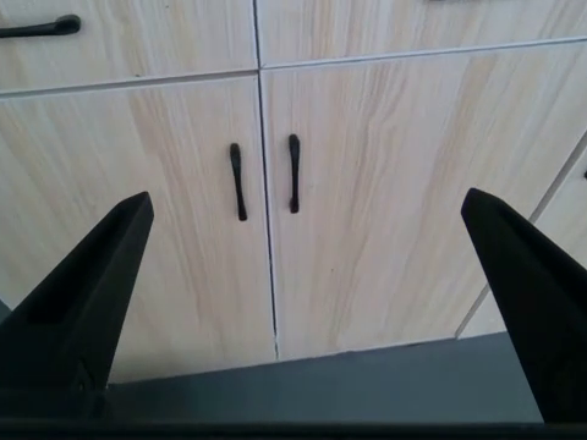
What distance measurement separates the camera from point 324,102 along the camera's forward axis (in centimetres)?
46.8

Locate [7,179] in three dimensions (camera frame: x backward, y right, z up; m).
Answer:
(-0.469, -0.341, 0.049)

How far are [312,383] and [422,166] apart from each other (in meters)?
0.671

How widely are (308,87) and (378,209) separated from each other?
264 millimetres

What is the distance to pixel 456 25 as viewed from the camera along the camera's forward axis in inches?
17.21

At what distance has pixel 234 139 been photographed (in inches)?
18.94

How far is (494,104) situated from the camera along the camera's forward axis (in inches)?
21.13

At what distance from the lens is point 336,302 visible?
0.866 m

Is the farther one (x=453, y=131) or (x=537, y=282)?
(x=453, y=131)

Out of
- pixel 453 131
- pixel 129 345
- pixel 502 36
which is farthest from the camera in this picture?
pixel 129 345

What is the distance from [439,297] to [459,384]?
25.3 cm

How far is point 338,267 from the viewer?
2.465 ft

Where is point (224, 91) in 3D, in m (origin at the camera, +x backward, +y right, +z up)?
(-0.429, -0.074, 0.138)

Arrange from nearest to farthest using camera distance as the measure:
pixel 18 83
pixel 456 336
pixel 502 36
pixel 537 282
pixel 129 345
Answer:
pixel 537 282 < pixel 18 83 < pixel 502 36 < pixel 129 345 < pixel 456 336

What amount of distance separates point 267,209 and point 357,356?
638mm

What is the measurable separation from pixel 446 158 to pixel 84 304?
1.923 ft

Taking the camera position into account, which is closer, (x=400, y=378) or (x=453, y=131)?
(x=453, y=131)

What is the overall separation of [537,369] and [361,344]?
1.049 metres

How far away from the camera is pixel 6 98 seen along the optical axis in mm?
390

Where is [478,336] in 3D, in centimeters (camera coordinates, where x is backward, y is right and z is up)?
(-109.2, 49.5, -31.2)

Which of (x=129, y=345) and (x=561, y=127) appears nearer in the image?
(x=561, y=127)

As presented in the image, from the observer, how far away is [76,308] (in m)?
0.078

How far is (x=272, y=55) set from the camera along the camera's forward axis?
410mm
